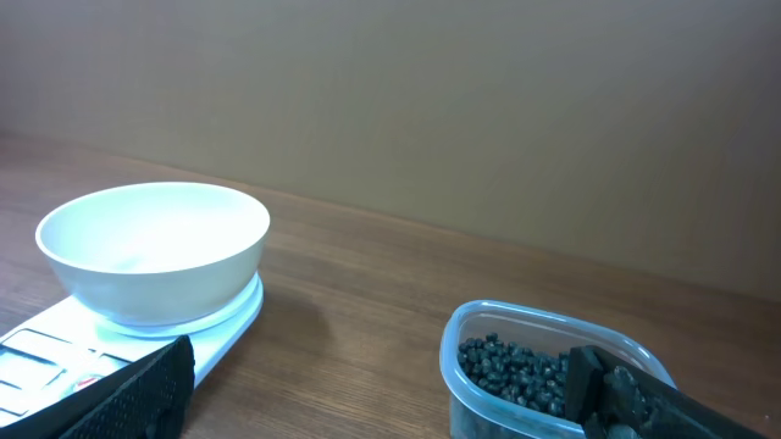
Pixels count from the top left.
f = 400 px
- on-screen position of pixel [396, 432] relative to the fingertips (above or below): Below.
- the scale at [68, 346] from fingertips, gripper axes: Left: 0.240 m / down: 0.139 m / forward: 0.155 m.
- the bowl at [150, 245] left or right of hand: Left.
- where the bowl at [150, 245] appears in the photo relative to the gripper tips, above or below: Above.
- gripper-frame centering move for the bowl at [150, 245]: Left: 0.233 m / down: 0.113 m.
